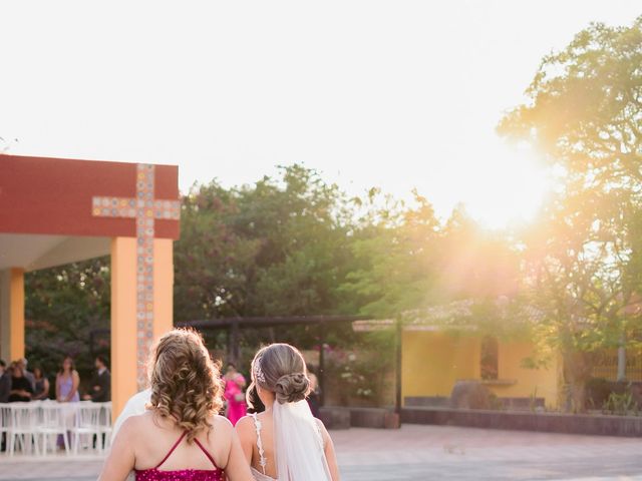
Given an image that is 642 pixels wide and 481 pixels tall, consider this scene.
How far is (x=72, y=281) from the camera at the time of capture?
34.9m

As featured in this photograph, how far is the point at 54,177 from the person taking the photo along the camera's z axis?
15.6m

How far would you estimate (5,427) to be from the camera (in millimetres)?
16734

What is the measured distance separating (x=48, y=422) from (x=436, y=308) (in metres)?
14.5

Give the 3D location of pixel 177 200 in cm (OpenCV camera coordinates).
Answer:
(-197, -54, 1631)

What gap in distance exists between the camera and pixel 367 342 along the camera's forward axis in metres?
32.9

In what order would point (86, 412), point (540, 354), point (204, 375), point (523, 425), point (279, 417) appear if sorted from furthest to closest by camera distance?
point (540, 354) > point (523, 425) > point (86, 412) > point (279, 417) > point (204, 375)

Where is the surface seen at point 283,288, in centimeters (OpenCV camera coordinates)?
(-117, 148, 3697)

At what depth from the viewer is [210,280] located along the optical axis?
36312 mm

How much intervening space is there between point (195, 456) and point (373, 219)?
125ft

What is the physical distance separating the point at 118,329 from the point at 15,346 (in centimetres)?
731

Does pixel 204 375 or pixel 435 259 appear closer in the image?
pixel 204 375

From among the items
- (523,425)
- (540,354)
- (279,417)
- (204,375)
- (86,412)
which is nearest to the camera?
(204,375)

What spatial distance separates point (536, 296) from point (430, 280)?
6.72m

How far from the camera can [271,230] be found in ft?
131

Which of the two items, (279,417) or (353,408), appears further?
(353,408)

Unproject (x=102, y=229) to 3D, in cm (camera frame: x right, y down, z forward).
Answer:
(-290, -14, 1581)

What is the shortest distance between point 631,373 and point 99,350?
13765mm

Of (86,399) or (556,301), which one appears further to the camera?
(556,301)

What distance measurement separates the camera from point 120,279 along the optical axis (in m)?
15.9

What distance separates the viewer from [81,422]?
1658cm

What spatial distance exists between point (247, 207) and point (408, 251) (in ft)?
30.6

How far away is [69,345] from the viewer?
32.0 metres
